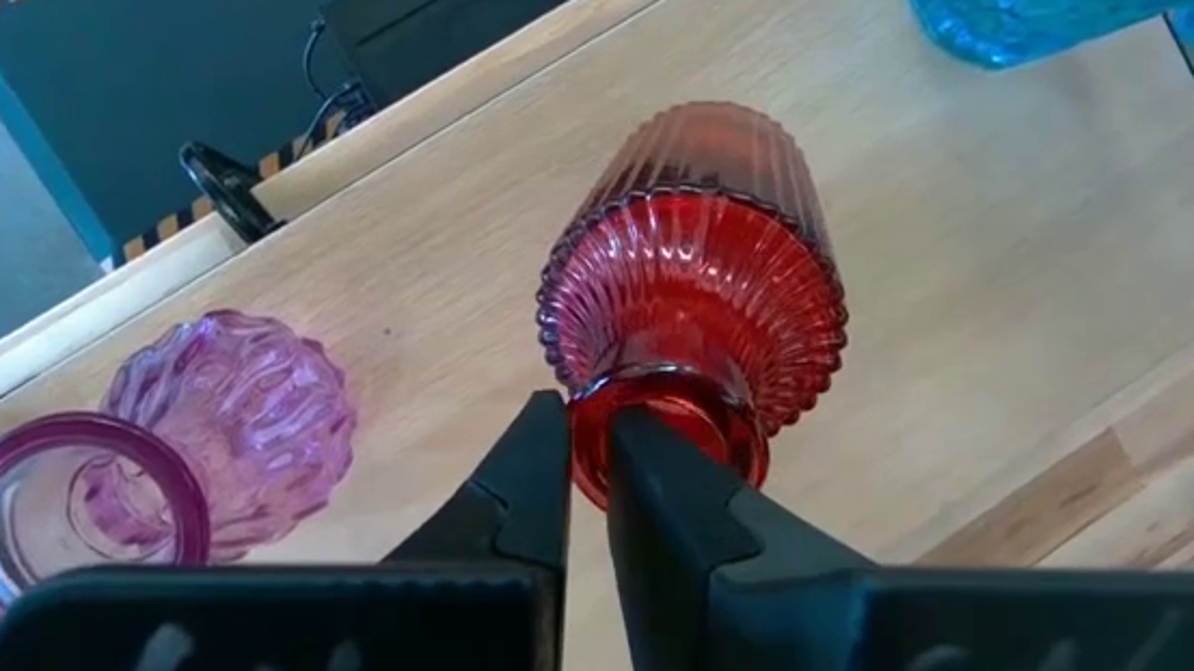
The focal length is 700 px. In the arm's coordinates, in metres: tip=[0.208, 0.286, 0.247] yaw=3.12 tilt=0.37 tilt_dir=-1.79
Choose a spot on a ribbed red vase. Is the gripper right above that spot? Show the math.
Ribbed red vase: pixel (689, 296)
Going straight down, the gripper lands at: (537, 371)
Offset right in the image ≈ 0.016 m
Offset up in the image ≈ 0.020 m
Image right, in the arm's axes = (cos(yaw), sin(yaw)) = (cos(3.12), sin(3.12)) = (-1.000, 0.022)
Image up, in the arm's axes = (-sin(yaw), cos(yaw)) = (-0.022, -1.000)
Move = offset right * image right + offset up * image up = 0.016 * (-1.000, 0.022) + 0.020 * (-0.022, -1.000) = (-0.016, -0.020) m
Target = tip + move = (0.208, 0.286) + (-0.016, -0.020) = (0.192, 0.266) m
Length of the move = sqrt((-0.016)^2 + (-0.020)^2) = 0.026 m
Lined up (within 0.02 m)? 0.026 >= 0.02, so no
